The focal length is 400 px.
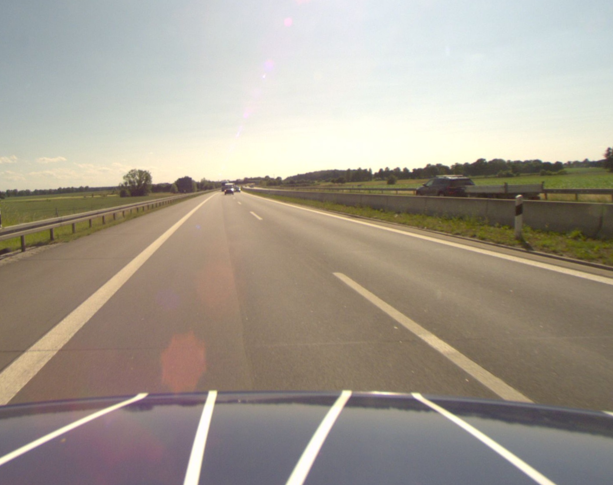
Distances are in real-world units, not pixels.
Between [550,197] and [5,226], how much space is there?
24832mm

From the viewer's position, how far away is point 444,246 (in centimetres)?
1119

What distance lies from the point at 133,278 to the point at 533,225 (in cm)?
994

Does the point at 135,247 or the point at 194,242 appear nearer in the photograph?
the point at 135,247

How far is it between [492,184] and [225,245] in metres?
17.6

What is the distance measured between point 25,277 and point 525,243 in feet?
36.4

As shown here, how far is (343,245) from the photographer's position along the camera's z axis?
11282 millimetres

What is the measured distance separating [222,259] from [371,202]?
1418 cm

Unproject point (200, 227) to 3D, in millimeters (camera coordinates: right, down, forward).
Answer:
(-4510, -567, 15877)

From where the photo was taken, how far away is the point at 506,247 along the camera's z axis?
10.7 meters

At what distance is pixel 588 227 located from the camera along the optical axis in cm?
1026

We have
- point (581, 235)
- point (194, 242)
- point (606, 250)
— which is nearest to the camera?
point (606, 250)

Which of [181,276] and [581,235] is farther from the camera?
[581,235]

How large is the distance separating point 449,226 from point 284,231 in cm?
524

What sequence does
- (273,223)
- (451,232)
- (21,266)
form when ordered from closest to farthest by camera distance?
(21,266)
(451,232)
(273,223)

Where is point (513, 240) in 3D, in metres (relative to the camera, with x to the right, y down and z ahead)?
(4.82, -0.15, 11.29)

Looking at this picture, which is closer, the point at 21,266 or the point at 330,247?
the point at 21,266

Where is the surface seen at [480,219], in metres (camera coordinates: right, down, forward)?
(4.95, -0.77, 13.57)

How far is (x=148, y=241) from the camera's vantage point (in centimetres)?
1187

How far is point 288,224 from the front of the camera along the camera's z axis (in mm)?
16561

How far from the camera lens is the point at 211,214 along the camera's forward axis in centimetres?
2321

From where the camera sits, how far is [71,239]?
12.3 metres

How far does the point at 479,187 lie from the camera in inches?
933
